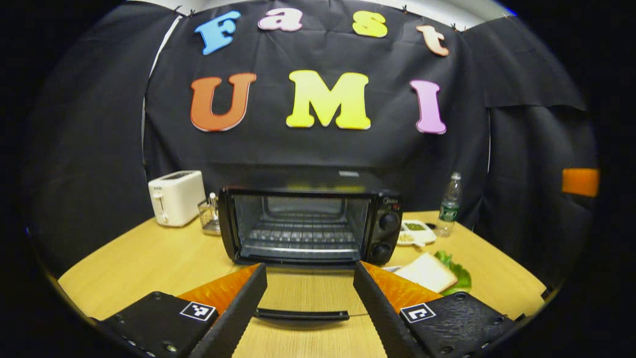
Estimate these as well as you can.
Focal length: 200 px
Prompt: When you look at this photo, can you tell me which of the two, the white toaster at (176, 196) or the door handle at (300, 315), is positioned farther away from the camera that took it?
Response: white toaster

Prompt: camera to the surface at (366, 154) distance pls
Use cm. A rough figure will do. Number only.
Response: 72

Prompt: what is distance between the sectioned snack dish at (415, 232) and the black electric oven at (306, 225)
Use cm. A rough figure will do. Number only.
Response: 29

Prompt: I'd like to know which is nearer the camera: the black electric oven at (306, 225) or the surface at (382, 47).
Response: black electric oven at (306, 225)

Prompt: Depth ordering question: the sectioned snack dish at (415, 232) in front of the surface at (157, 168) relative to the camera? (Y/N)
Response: Y.

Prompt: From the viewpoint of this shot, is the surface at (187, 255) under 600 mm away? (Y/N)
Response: Y.

